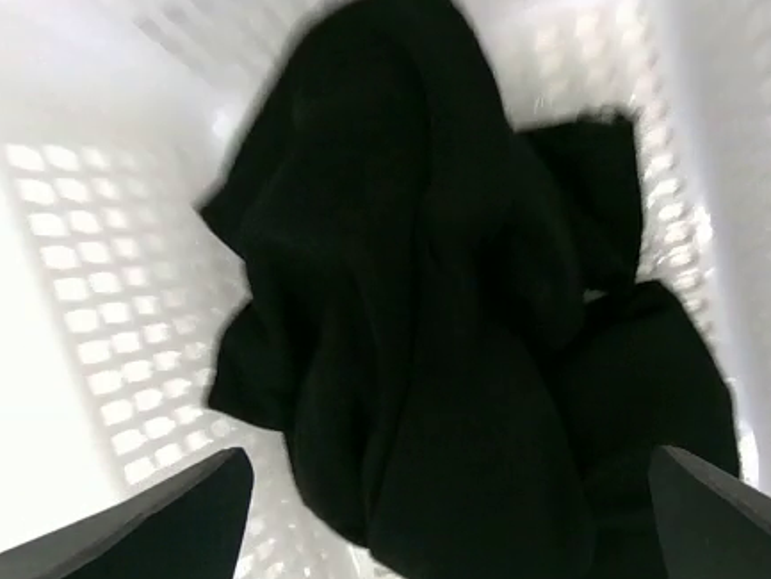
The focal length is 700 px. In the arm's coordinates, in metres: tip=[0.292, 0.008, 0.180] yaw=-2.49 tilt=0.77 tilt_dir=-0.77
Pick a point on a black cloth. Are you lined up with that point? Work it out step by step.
Black cloth: at (435, 360)
Going straight down, the gripper lands at: (486, 408)
Error right in the picture ~ -0.016 m
Error up in the picture ~ 0.016 m
Picture right, in the arm's axes = (cos(yaw), sin(yaw)) = (cos(-2.49), sin(-2.49)) = (-0.795, -0.606)
Picture up, in the arm's axes = (-sin(yaw), cos(yaw)) = (0.606, -0.795)
Move = error right * picture right + error up * picture up = -0.016 * (-0.795, -0.606) + 0.016 * (0.606, -0.795) = (0.022, -0.003) m
Goal = tip + move = (0.292, 0.008) + (0.022, -0.003) = (0.314, 0.005) m
Length of the move = sqrt(0.022**2 + (-0.003)**2) = 0.022 m
Lined up (within 0.02 m)? 0.022 >= 0.02, so no
